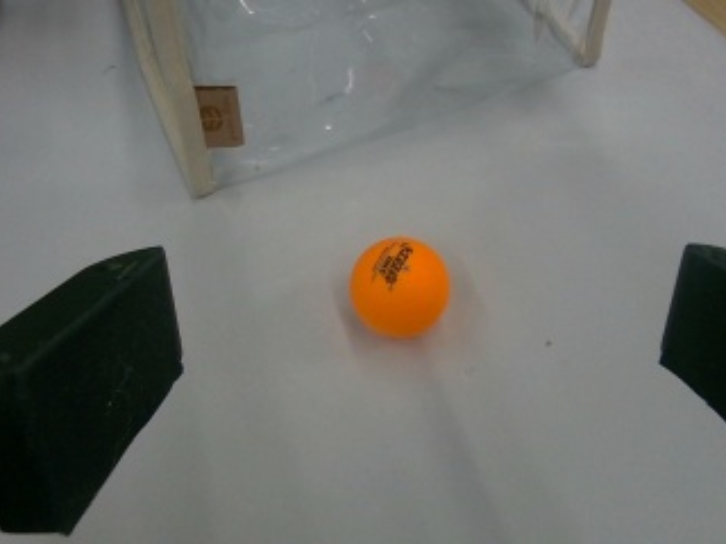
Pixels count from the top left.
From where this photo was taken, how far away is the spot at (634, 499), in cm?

~17.4 cm

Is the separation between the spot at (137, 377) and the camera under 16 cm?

Yes

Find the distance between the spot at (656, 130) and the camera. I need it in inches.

~10.3 in

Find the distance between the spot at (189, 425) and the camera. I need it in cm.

~19.6 cm

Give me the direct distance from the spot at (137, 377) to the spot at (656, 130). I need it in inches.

~11.2 in

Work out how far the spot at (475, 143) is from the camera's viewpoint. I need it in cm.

~26.3 cm

